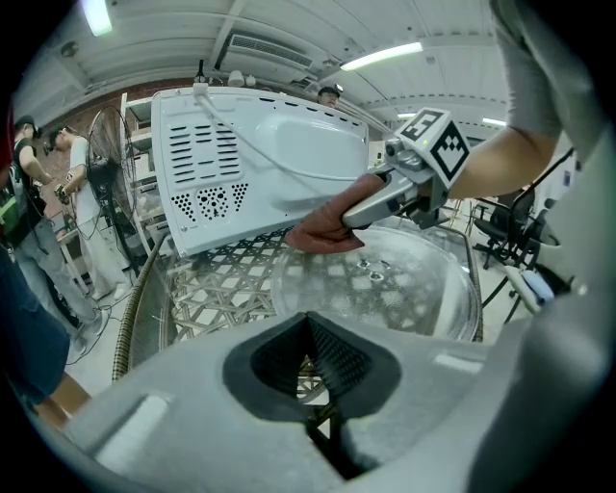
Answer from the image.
### Would you say the point at (416, 178) lies more than 0.3 meters from where the camera is? (yes/no)
No.

### Tell me the distance from the viewpoint to the point at (280, 172).
0.220 meters.

### Which lies at a shorter distance from the camera: the point at (289, 190) or the point at (360, 163)?
The point at (289, 190).

### Where along the depth axis is the point at (286, 143), counting from the camera?
0.199 meters.

### Need depth of the point at (397, 197) from the camera.
0.155 meters.

